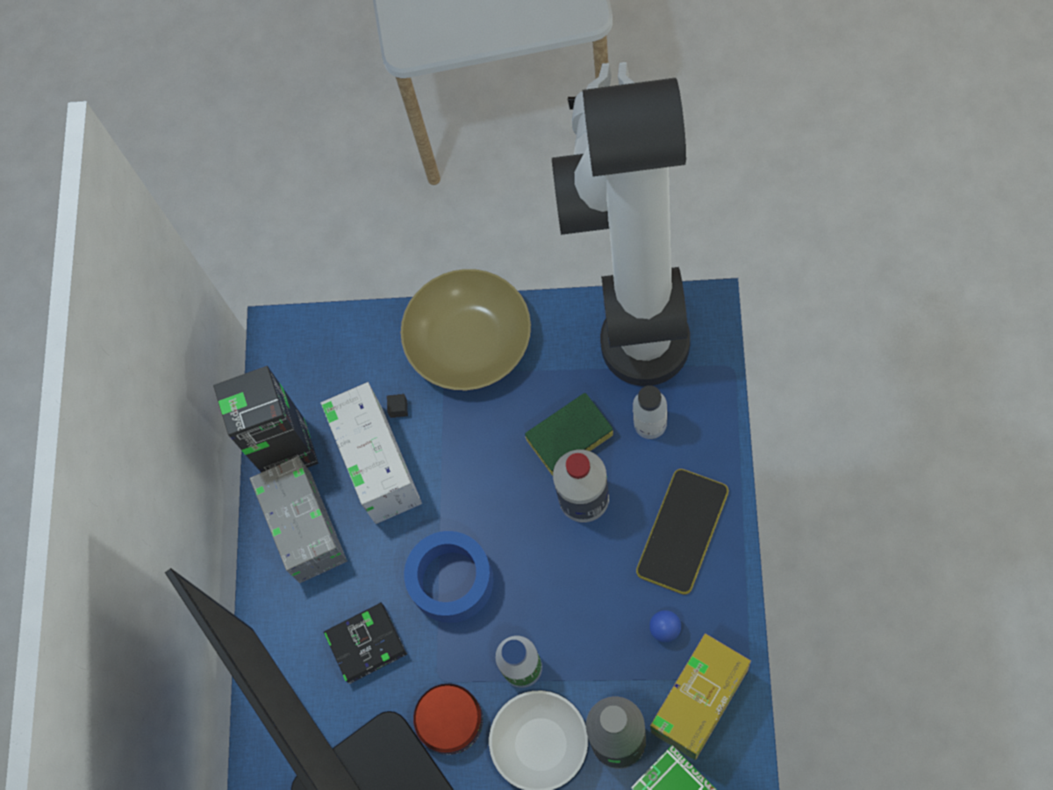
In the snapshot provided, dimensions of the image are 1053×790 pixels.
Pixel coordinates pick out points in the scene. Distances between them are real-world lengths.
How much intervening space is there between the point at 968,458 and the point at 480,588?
138.0 centimetres

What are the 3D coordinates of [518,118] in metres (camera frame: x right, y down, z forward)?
(-0.018, -0.602, 3.253)

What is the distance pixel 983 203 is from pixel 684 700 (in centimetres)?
168.2

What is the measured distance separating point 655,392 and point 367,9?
1.80 m

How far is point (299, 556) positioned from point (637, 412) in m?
0.47

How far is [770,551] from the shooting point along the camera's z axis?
2.88m

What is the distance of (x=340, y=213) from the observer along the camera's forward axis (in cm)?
321.1

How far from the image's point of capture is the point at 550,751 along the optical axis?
6.097ft

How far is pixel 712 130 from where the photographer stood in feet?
10.51

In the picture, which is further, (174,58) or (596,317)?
(174,58)

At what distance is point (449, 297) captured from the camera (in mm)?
2068

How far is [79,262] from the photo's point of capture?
5.122 feet

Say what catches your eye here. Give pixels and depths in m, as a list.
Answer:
- sponge [569, 431]: 1.974 m

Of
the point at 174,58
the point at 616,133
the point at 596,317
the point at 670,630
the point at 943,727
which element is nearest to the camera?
the point at 616,133

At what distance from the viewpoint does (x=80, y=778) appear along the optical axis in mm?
1489

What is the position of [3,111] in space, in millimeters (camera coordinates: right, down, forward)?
(-1182, -642, 3374)

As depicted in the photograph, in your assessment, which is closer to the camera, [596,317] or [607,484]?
[607,484]

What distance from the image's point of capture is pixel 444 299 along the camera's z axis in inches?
81.40
